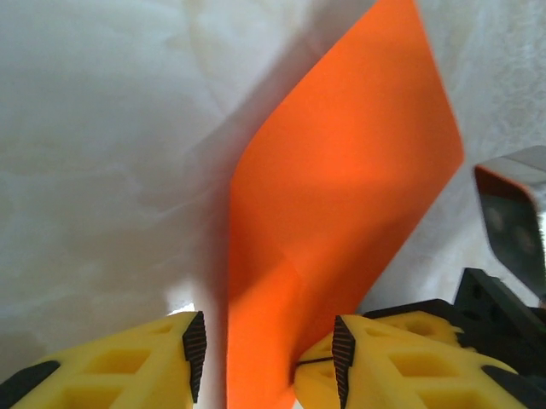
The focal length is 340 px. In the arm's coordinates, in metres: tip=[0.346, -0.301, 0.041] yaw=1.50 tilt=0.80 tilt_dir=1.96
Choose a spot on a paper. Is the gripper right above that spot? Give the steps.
Paper: pixel (341, 188)
Spot straight below the gripper: (220, 303)
Offset right in the picture: about 0.055 m
Offset up in the picture: about 0.036 m
Picture right, in the arm's axes = (cos(yaw), sin(yaw)) = (cos(1.50), sin(1.50)) = (0.071, 0.997)
Picture up, in the arm's axes = (-sin(yaw), cos(yaw)) = (-0.997, 0.071)
Move = offset right * picture right + offset up * picture up = 0.055 * (0.071, 0.997) + 0.036 * (-0.997, 0.071) = (-0.032, 0.057) m
Goal = tip + move = (0.346, -0.301) + (-0.032, 0.057) = (0.314, -0.244) m
Distance to move = sqrt((-0.032)^2 + 0.057^2) = 0.065 m
Lined up (within 0.02 m)? 0.065 >= 0.02, so no
